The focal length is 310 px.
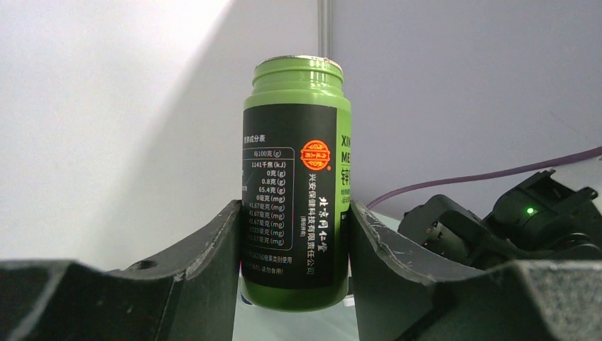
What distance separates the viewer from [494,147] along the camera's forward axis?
68.8 centimetres

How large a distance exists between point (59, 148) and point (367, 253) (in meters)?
0.597

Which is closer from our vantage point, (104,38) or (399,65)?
(104,38)

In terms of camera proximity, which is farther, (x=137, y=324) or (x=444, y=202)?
(x=444, y=202)

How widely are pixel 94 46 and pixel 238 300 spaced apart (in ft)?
1.686

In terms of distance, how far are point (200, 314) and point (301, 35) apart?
88.3 centimetres

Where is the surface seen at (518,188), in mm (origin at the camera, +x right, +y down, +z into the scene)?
(220, 18, 309)

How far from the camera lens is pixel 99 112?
54.3 cm

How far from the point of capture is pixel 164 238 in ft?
2.230

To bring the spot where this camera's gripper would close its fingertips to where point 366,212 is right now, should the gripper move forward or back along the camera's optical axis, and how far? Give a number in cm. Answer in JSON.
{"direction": "back", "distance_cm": 2.1}

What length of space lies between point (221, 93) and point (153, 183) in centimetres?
25.1

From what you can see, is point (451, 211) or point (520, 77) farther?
point (520, 77)

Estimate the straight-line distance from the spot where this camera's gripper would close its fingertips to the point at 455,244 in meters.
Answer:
0.200

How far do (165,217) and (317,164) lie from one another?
64.1 cm

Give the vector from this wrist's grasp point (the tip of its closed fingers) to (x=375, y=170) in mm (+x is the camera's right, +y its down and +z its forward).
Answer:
(221, -19, 785)

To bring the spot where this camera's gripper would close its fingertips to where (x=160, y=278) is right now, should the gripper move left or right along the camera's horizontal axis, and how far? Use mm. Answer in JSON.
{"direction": "left", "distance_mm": 25}

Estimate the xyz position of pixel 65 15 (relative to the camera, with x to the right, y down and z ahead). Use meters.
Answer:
(-0.381, -0.249, 0.486)

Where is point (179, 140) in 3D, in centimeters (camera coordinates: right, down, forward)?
(-26.9, -6.6, 66.1)

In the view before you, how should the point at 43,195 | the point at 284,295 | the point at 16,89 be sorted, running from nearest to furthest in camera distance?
the point at 284,295, the point at 16,89, the point at 43,195

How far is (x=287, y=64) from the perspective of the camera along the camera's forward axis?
4.85 inches

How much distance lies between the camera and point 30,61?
18.31 inches

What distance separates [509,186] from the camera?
2.257 ft

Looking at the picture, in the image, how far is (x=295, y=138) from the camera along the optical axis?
4.69 inches

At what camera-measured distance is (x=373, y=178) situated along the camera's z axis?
947 mm

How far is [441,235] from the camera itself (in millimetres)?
278

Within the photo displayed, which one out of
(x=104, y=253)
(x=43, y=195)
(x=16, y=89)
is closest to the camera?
(x=16, y=89)

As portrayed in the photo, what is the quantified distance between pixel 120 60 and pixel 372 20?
613mm
